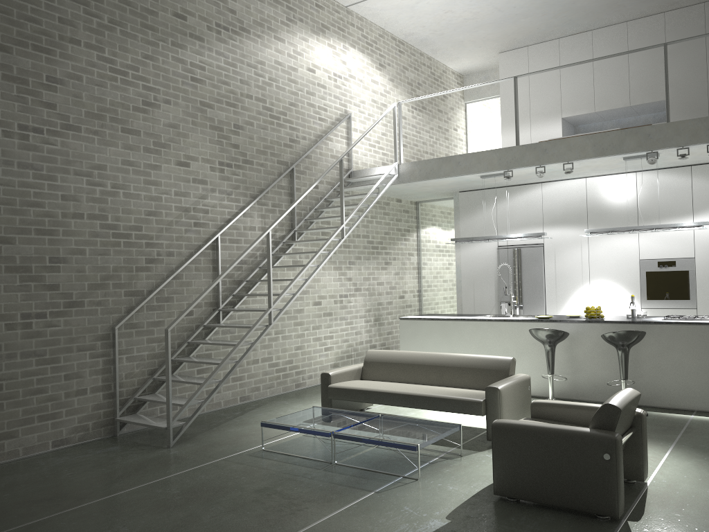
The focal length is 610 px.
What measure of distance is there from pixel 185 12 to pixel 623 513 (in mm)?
6822

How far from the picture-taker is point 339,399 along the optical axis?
656cm

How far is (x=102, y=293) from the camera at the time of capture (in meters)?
6.31

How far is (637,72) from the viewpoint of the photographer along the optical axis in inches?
425

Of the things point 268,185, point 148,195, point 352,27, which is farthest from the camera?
point 352,27

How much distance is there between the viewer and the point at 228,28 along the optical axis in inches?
310

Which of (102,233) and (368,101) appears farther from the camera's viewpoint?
(368,101)

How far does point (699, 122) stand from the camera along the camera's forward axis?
7060 millimetres

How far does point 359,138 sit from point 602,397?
461cm

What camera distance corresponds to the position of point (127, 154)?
6601mm

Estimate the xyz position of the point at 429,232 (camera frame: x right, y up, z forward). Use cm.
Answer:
(141, 63, 1151)

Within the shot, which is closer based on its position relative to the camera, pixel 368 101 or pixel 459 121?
pixel 368 101

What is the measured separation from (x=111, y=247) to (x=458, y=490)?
4.23 metres

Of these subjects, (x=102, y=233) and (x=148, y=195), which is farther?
(x=148, y=195)

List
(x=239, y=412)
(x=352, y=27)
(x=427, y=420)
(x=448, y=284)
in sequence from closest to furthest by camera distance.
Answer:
(x=427, y=420)
(x=239, y=412)
(x=352, y=27)
(x=448, y=284)

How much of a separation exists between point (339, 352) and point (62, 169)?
4.97 metres

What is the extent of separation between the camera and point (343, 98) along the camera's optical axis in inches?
389

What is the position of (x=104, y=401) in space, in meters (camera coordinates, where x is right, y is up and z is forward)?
(-2.56, -1.38, 6.28)

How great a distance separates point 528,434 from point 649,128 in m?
4.90

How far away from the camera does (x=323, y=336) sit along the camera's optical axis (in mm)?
9240

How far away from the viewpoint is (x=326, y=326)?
9.30m

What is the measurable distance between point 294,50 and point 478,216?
156 inches

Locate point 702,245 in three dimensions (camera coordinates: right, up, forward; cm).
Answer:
(474, 28, 836)
